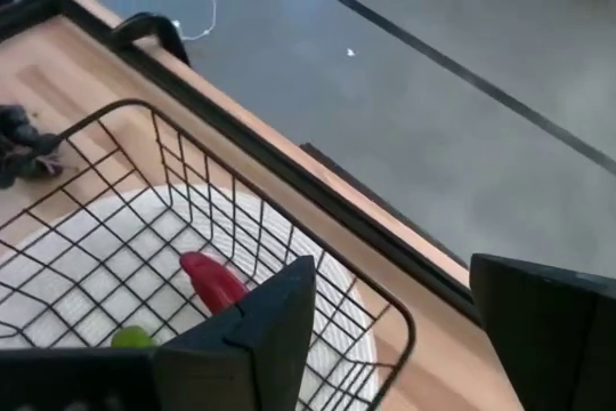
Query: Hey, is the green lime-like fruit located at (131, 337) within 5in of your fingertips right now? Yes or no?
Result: No.
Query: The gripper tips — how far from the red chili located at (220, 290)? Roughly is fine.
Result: 0.25m.
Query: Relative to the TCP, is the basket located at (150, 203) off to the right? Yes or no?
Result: No.
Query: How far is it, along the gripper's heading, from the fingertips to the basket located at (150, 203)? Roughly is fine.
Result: 0.26m.
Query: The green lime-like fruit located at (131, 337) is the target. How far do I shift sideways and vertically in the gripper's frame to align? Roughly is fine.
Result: 0.20m to the left / 0.15m down.
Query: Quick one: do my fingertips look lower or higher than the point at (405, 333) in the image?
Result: Higher.
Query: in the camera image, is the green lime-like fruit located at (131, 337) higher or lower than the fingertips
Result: Lower.
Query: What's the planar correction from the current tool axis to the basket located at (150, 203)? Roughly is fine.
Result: 0.23m to the left / 0.08m down.
